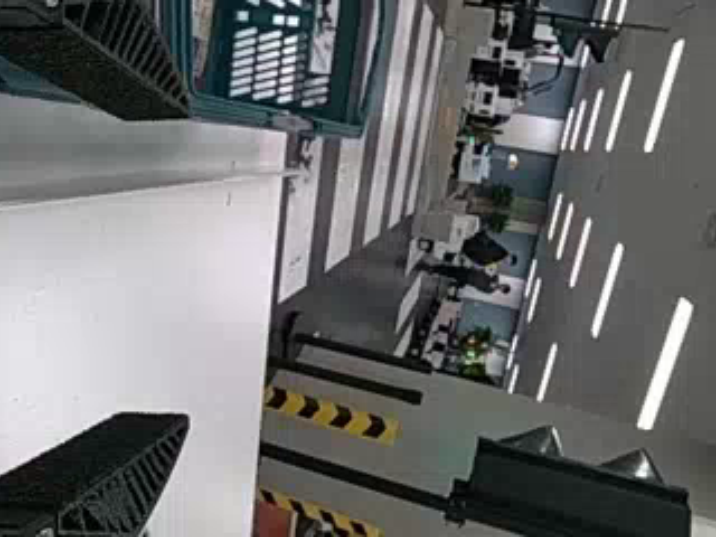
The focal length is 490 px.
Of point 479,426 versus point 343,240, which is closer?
point 479,426

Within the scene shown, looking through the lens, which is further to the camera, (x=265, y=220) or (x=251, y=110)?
(x=265, y=220)

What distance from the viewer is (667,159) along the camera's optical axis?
4970 millimetres

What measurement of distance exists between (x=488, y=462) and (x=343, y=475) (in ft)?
1.734

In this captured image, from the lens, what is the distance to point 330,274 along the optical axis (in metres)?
3.581

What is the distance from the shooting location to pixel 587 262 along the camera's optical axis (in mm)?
7620

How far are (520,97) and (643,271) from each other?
18.354ft

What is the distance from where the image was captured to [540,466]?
168.9 cm

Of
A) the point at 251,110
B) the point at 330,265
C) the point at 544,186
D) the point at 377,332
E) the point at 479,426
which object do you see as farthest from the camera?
the point at 544,186

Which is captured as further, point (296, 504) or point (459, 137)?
point (459, 137)

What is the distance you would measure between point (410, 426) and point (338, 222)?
1.527 metres

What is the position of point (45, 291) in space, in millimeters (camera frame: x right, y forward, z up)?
(-227, 359, -17)

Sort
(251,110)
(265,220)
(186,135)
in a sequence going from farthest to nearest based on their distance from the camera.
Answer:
(265,220) → (186,135) → (251,110)

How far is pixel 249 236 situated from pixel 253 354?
19.4cm

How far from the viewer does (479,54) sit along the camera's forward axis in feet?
27.171

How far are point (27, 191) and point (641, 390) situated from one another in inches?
198.51

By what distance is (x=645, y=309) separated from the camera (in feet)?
15.393

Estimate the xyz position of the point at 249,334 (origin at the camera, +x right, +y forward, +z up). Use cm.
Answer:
(-15.4, 69.7, -9.4)

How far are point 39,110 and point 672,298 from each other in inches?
188.00

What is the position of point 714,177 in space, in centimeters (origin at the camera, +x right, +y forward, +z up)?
(289.0, 378.7, 73.6)

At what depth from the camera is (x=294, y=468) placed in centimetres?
278.3

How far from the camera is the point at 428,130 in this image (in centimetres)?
617.3

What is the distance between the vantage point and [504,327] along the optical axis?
1270.2cm
